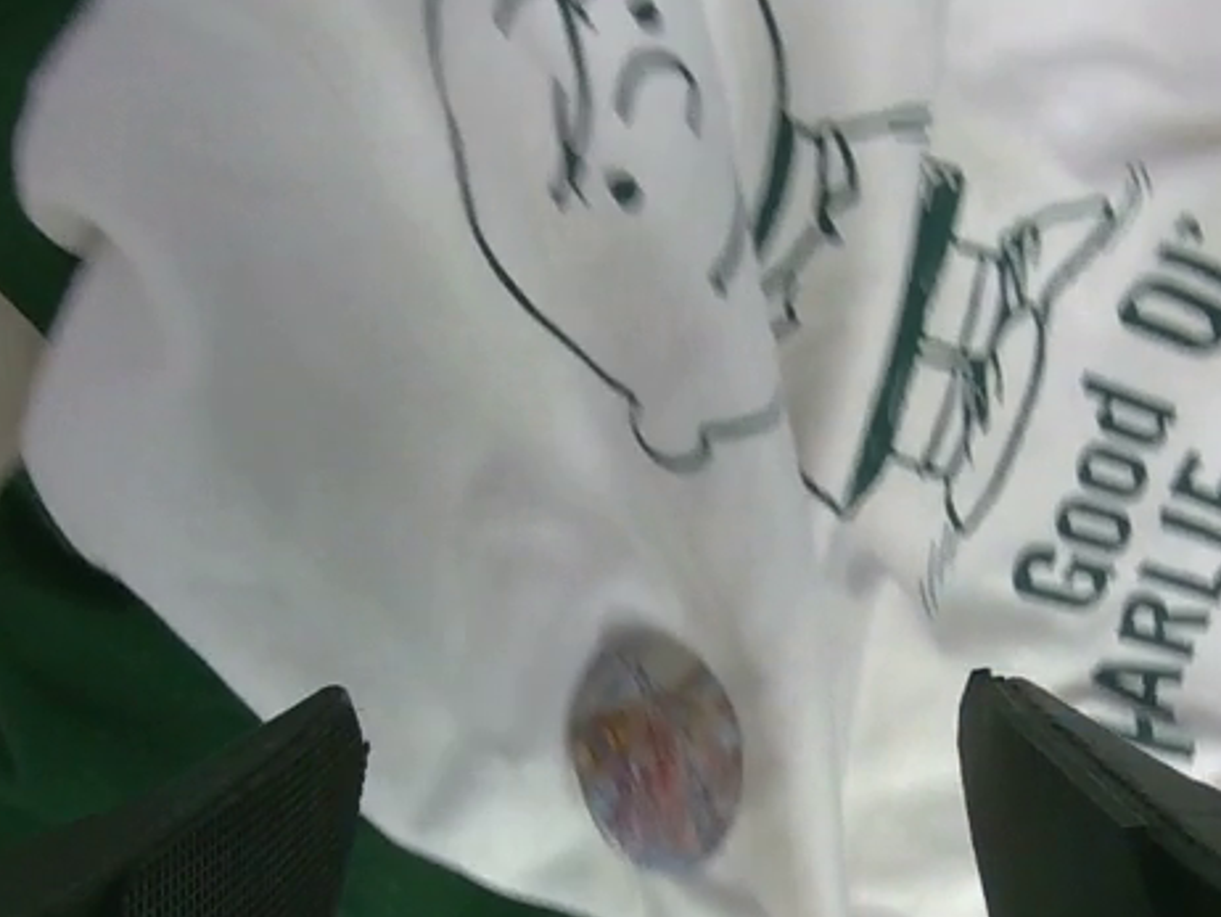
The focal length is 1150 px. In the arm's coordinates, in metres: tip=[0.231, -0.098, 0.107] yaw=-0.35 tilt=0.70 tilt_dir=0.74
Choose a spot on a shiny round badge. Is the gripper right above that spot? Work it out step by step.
Shiny round badge: at (651, 709)
Spot straight below the gripper: (539, 571)
Offset right in the image ≈ 0.017 m
Offset up in the image ≈ -0.024 m
Image right, in the arm's axes = (cos(yaw), sin(yaw)) = (cos(-0.35), sin(-0.35)) = (0.939, -0.343)
Image up, in the arm's axes = (-sin(yaw), cos(yaw)) = (0.343, 0.939)
Move = offset right * image right + offset up * image up = 0.017 * (0.939, -0.343) + (-0.024) * (0.343, 0.939) = (0.008, -0.028) m
Goal = tip + move = (0.231, -0.098) + (0.008, -0.028) = (0.239, -0.126) m
Length of the move = sqrt(0.008^2 + (-0.028)^2) = 0.029 m
Lined up (within 0.02 m)? 0.029 >= 0.02, so no
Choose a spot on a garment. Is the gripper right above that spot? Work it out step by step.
Garment: at (736, 286)
Spot straight below the gripper: (539, 571)
Offset right in the image ≈ 0.033 m
Offset up in the image ≈ 0.052 m
Image right, in the arm's axes = (cos(yaw), sin(yaw)) = (cos(-0.35), sin(-0.35)) = (0.939, -0.343)
Image up, in the arm's axes = (-sin(yaw), cos(yaw)) = (0.343, 0.939)
Move = offset right * image right + offset up * image up = 0.033 * (0.939, -0.343) + 0.052 * (0.343, 0.939) = (0.049, 0.038) m
Goal = tip + move = (0.231, -0.098) + (0.049, 0.038) = (0.280, -0.060) m
Length of the move = sqrt(0.049^2 + 0.038^2) = 0.062 m
Lined up (within 0.02 m)? 0.062 >= 0.02, so no
